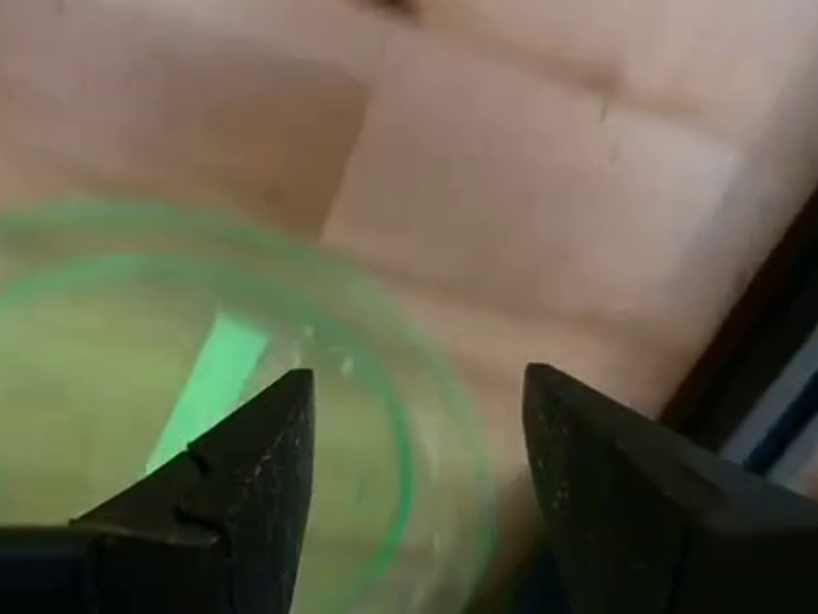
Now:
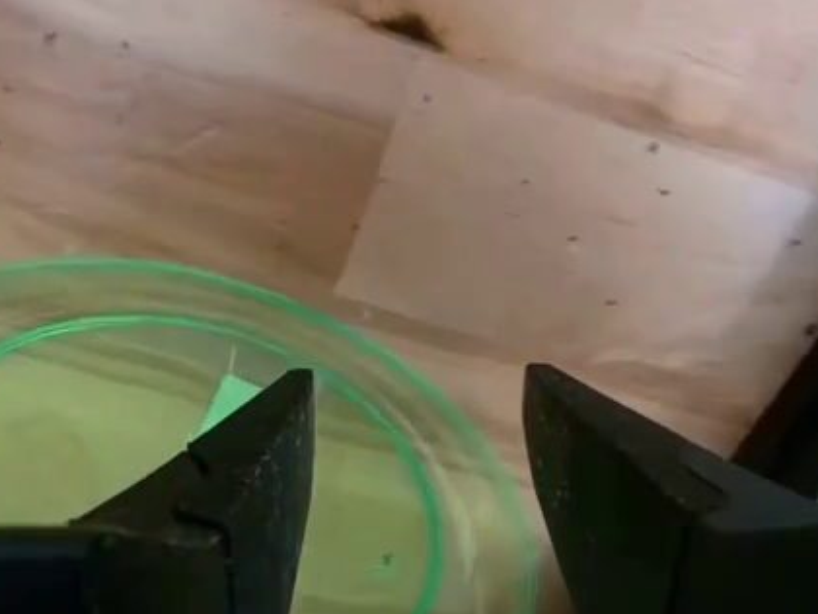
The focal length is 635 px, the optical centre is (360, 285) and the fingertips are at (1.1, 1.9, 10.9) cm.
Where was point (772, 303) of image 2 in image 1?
[708, 258]
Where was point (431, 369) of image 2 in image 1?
[409, 311]
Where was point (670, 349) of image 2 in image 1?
[620, 299]
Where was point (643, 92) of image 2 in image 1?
[594, 61]
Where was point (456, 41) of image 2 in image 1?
[429, 11]
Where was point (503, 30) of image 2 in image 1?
[471, 4]
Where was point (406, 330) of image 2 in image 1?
[386, 274]
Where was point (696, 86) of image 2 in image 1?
[640, 57]
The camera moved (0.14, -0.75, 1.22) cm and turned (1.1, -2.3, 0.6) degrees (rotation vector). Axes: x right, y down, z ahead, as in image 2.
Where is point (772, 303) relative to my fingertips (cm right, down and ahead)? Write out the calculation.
Same point in image 1: (708, 258)
Lens distortion: small
With the camera's turn undone = (708, 258) rotated by (-1.1, 2.3, -0.6) degrees = (741, 266)
Shift in y = 266 - 303 = -37 px
Pixels from centre = 266 - 285 = -19 px
Depth = (focal length * move down - pixels from centre * move ahead) / shift = (635 * (-0.75) - (-19) * 1.22) / (-37) = (-476.25 - (-23.18)) / (-37) = -453.07 / (-37) = 12.2 cm
Right of the camera = (x - centre x) * depth / focal length = (772 - 360) * 12.2 / 635 = 7.9 cm
Down from the camera = (y - centre y) * depth / focal length = (303 - 285) * 12.2 / 635 = 0.3 cm
From the fingertips = (right, down, depth) - fingertips = (7.9, 0.3, 12.2) - (1.1, 1.9, 10.9) = (6.8, -1.6, 1.3) cm
Would the fingertips close on that exact spot? no
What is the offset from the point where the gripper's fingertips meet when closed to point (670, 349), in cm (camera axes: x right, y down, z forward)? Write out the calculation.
Same point in image 1: (620, 299)
Lens distortion: small
With the camera's turn undone = (620, 299) rotated by (-1.1, 2.3, -0.6) degrees = (651, 309)
Shift in y = 309 - 349 = -40 px
Pixels from centre = 309 - 285 = 24 px
Depth = (focal length * move down - pixels from centre * move ahead) / shift = (635 * (-0.75) - 24 * 1.22) / (-40) = (-476.25 - 29.28) / (-40) = -505.53 / (-40) = 12.6 cm
Right of the camera = (x - centre x) * depth / focal length = (670 - 360) * 12.6 / 635 = 6.2 cm
Down from the camera = (y - centre y) * depth / focal length = (349 - 285) * 12.6 / 635 = 1.3 cm
From the fingertips = (right, down, depth) - fingertips = (6.2, 1.3, 12.6) - (1.1, 1.9, 10.9) = (5.1, -0.6, 1.7) cm
Would the fingertips close on that exact spot? no
